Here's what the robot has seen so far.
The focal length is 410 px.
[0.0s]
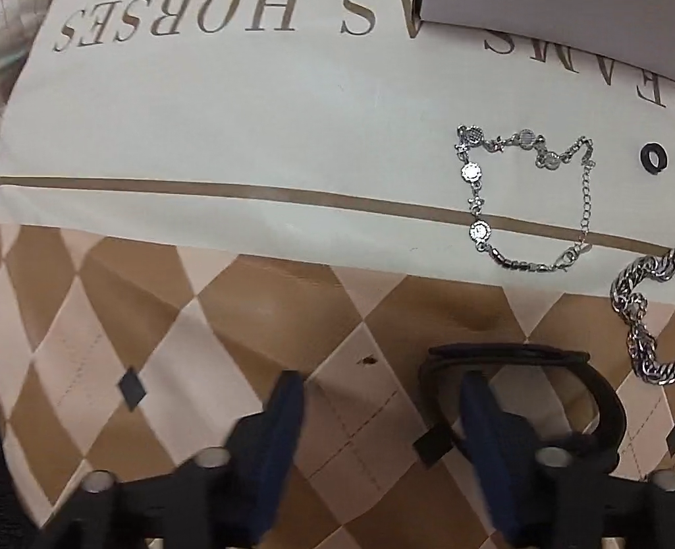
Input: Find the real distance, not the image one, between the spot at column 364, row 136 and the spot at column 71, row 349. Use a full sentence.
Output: The Euclidean distance from the spot at column 364, row 136 to the spot at column 71, row 349 measures 15.0 cm.
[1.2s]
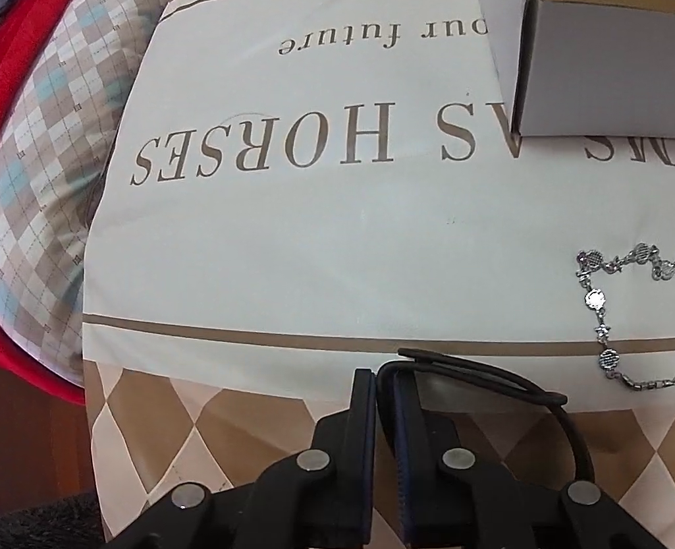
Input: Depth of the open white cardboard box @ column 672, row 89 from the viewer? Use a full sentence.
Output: Looking through the camera, the open white cardboard box @ column 672, row 89 is about 9.7 cm away.
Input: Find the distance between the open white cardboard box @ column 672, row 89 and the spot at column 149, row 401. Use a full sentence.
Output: The actual distance between the open white cardboard box @ column 672, row 89 and the spot at column 149, row 401 is close to 25.1 cm.
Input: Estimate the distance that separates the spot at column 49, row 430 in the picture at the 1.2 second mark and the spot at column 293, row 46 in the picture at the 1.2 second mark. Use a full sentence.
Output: As the crow flies, the spot at column 49, row 430 in the picture at the 1.2 second mark to the spot at column 293, row 46 in the picture at the 1.2 second mark is 104.1 cm.
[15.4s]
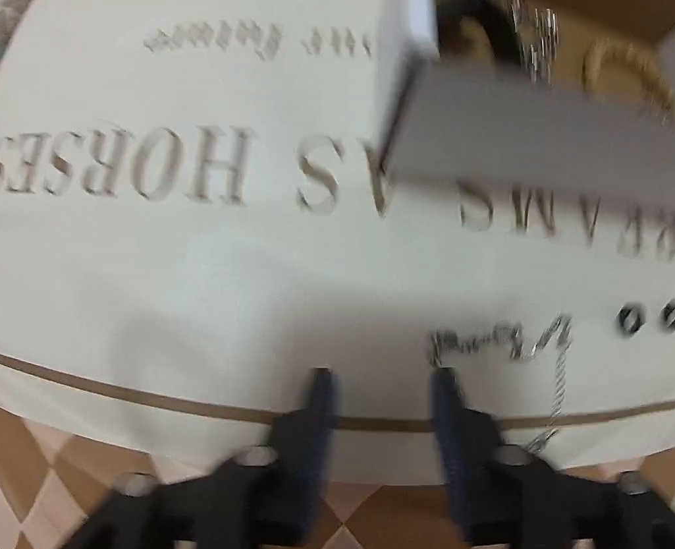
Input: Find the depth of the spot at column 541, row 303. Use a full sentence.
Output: The depth of the spot at column 541, row 303 is 13.9 cm.
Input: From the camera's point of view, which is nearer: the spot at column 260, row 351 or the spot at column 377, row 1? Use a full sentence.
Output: Comparing the spot at column 260, row 351 and the spot at column 377, row 1, the smaller distance from the camera belongs to the spot at column 260, row 351.
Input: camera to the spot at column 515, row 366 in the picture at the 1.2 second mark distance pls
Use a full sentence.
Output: Along the camera's viewing axis, the spot at column 515, row 366 in the picture at the 1.2 second mark is 12.6 cm out.
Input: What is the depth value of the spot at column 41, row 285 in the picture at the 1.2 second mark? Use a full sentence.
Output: Measured from the camera, the spot at column 41, row 285 in the picture at the 1.2 second mark is 23.2 cm away.
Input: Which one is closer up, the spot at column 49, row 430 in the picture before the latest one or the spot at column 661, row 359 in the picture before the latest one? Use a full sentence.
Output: The nearer to the camera, of the spot at column 49, row 430 in the picture before the latest one and the spot at column 661, row 359 in the picture before the latest one, is the spot at column 661, row 359 in the picture before the latest one.
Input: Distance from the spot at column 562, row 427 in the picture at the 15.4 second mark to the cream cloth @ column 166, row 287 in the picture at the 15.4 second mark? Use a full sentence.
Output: The vector from the cream cloth @ column 166, row 287 in the picture at the 15.4 second mark to the spot at column 562, row 427 in the picture at the 15.4 second mark has a length of 15.8 cm.
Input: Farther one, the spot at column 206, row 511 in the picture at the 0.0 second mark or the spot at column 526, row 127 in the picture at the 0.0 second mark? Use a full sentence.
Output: Of the two, the spot at column 206, row 511 in the picture at the 0.0 second mark and the spot at column 526, row 127 in the picture at the 0.0 second mark, the farther is the spot at column 526, row 127 in the picture at the 0.0 second mark.
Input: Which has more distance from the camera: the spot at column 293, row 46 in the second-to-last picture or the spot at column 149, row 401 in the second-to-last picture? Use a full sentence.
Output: Of the spot at column 149, row 401 in the second-to-last picture and the spot at column 293, row 46 in the second-to-last picture, the more remote from the camera is the spot at column 293, row 46 in the second-to-last picture.
